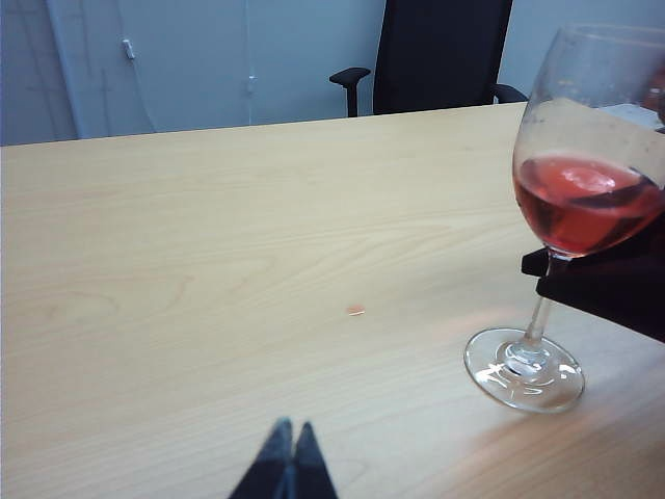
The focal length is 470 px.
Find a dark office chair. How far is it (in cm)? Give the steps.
Pixel: (442, 52)
Edges: (377, 57), (502, 46)
Size in the image = sqrt((502 - 377)^2 + (57 - 46)^2) = 125 px
Real size ≈ 46.9 cm
Depth = focal length * real size / size in the image = 470 * 46.9 / 125 = 176.3 cm
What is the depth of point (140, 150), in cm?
61.1
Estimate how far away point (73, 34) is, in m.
1.540
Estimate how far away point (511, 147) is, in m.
0.686
